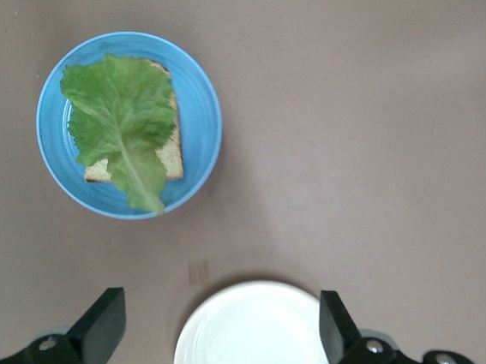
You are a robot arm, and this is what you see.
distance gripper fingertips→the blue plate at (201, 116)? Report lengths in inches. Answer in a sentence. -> The blue plate at (201, 116) is located 9.4 in from the end effector's fingertips.
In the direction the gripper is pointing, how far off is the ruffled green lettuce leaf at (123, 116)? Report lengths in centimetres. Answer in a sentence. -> Ignoring sideways offset, the ruffled green lettuce leaf at (123, 116) is ahead of the fingertips along the gripper's pointing direction by 19.1 cm.
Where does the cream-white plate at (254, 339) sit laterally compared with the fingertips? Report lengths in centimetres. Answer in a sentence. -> The arm's lateral step to align the jaws with the cream-white plate at (254, 339) is 2.1 cm to the right.
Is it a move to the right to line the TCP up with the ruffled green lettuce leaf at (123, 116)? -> No.
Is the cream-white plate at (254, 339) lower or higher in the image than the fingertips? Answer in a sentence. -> The cream-white plate at (254, 339) is lower in the image.
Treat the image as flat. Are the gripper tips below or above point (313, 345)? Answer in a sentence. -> The gripper tips appear above point (313, 345) in the image.
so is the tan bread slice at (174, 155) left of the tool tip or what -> Yes.
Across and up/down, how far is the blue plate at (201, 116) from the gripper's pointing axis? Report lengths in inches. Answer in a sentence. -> Aligning the claw with the blue plate at (201, 116) in the gripper's frame takes 1.5 in to the left and 4.0 in up.
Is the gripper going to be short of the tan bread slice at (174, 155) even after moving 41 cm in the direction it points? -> No.
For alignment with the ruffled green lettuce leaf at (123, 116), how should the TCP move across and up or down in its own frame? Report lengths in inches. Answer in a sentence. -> The sideways and vertical offset from the gripper's axis to the ruffled green lettuce leaf at (123, 116) is 4.5 in to the left and 4.0 in up.
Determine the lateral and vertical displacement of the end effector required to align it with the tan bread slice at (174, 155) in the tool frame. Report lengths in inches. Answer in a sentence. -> Aligning the claw with the tan bread slice at (174, 155) in the gripper's frame takes 2.6 in to the left and 2.4 in up.
